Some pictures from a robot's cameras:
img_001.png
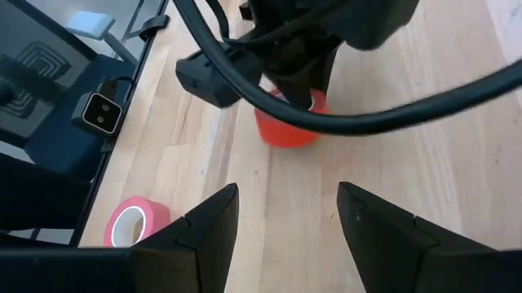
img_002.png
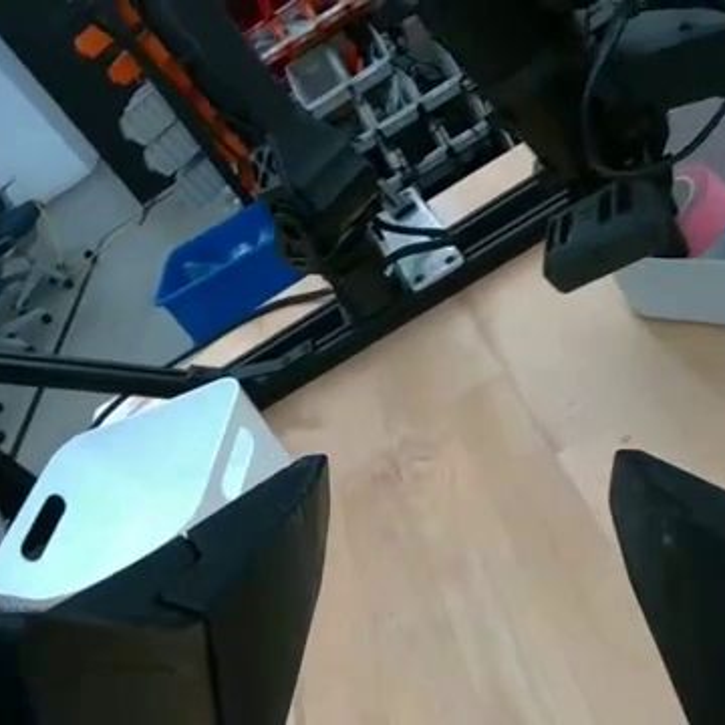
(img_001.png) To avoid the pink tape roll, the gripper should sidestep right.
